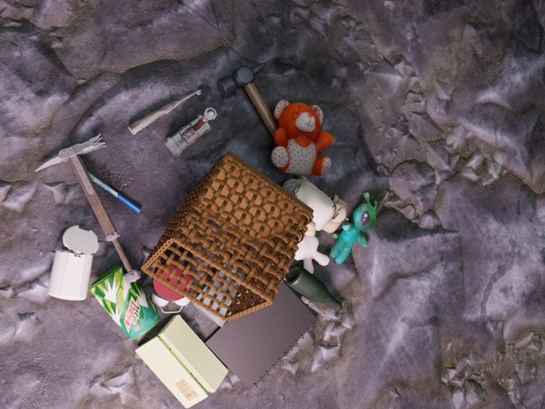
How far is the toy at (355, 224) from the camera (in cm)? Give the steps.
Edge pixels: (377, 201), (333, 259)
Actual size across the line of sight: about 18.1 cm
Size in pixels = sqrt((377 - 333)^2 + (259 - 201)^2) = 73 px
Focal length: about 520 px
Depth = focal length * actual size / size in pixels = 520 * 18.1 / 73 = 128.9 cm
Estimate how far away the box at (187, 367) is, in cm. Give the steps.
Edge pixels: (160, 331), (213, 392)
Actual size across the line of sight: about 18.1 cm
Size in pixels = sqrt((213 - 160)^2 + (392 - 331)^2) = 81 px
Depth = focal length * actual size / size in pixels = 520 * 18.1 / 81 = 116.2 cm
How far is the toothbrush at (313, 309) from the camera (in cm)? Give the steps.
Edge pixels: (300, 297), (327, 318)
Actual size across the line of sight: about 7.9 cm
Size in pixels = sqrt((327 - 300)^2 + (318 - 297)^2) = 34 px
Depth = focal length * actual size / size in pixels = 520 * 7.9 / 34 = 120.8 cm
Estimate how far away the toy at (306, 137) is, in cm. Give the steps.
Edge pixels: (300, 102), (300, 175)
Actual size across the line of sight: about 17.0 cm
Size in pixels = 175 - 102 = 73 px
Depth = focal length * actual size / size in pixels = 520 * 17.0 / 73 = 121.1 cm
